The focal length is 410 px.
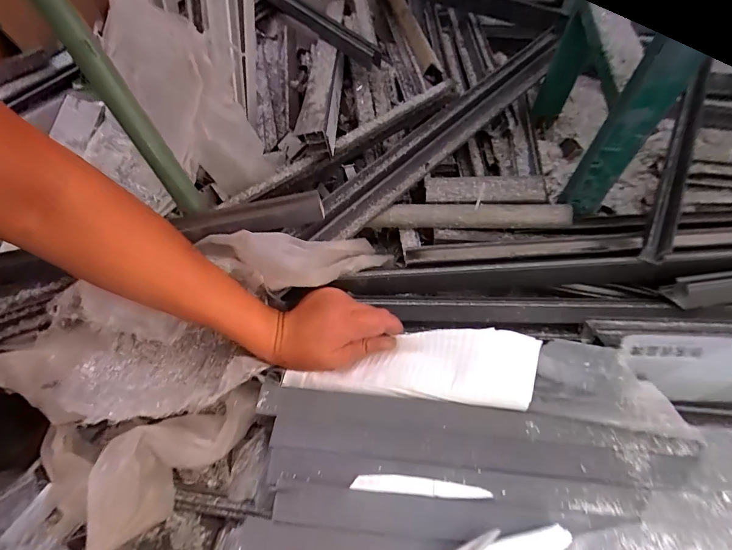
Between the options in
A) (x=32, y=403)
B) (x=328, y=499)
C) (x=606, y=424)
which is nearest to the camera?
(x=328, y=499)

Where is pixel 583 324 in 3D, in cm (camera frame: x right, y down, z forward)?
(22.6, 5.1, 42.6)

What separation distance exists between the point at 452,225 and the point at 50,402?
457mm

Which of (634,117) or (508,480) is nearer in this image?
(508,480)

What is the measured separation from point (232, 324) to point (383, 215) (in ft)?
0.678

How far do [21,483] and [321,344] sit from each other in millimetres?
276

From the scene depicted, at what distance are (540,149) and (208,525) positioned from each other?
60.7cm

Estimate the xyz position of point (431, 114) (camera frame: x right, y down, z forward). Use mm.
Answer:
(84, -206, 524)

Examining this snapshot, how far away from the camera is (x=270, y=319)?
39.1cm

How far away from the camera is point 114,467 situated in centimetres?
35.1

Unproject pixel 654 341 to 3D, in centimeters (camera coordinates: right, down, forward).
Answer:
(25.1, 5.8, 35.6)

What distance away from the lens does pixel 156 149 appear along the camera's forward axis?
390mm

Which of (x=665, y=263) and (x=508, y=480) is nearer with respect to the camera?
(x=508, y=480)

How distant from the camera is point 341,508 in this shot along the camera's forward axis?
0.975ft

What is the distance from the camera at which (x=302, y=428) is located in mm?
327

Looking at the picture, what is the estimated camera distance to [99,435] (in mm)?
414

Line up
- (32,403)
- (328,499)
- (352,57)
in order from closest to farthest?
1. (328,499)
2. (32,403)
3. (352,57)

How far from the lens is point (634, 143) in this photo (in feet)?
1.301

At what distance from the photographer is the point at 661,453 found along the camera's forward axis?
1.065ft

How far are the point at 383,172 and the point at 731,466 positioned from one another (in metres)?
0.414

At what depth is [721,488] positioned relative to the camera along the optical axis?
0.306 metres

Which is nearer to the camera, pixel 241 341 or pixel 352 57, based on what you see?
pixel 241 341

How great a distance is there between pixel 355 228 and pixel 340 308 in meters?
0.121
